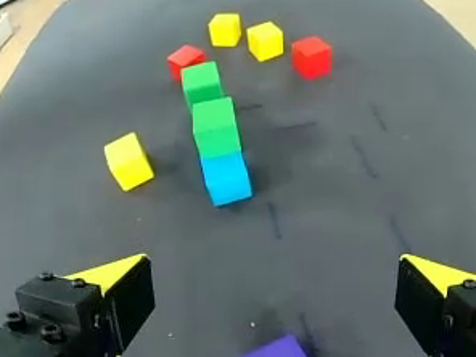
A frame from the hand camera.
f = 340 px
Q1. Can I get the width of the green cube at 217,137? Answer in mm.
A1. about 30 millimetres

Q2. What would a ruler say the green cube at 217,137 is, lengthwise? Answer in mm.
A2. about 42 millimetres

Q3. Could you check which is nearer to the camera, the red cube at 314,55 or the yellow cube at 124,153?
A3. the yellow cube

